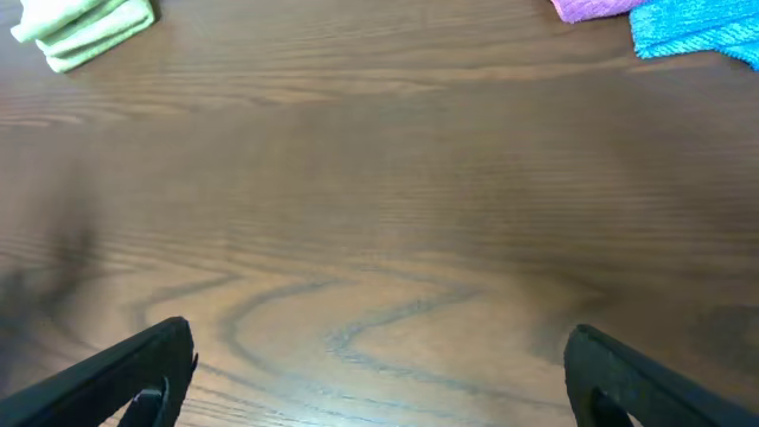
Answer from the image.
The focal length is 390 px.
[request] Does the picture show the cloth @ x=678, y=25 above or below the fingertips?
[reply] above
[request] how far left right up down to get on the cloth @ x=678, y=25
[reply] right 22.1 cm; up 8.0 cm
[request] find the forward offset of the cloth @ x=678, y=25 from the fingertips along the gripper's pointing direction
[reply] 24.1 cm
